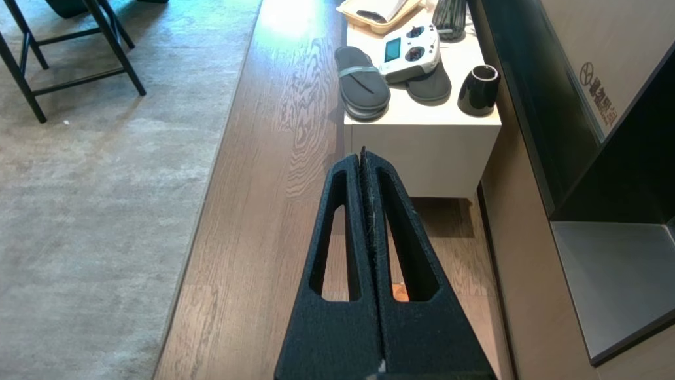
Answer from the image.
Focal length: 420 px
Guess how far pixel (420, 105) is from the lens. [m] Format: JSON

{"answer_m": 1.06}

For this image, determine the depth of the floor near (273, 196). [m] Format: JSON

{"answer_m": 1.40}

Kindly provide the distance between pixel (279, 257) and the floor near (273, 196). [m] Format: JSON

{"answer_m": 0.23}

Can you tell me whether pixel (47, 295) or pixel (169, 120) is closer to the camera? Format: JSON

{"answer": "pixel (47, 295)"}

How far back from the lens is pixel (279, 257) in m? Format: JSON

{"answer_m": 1.26}

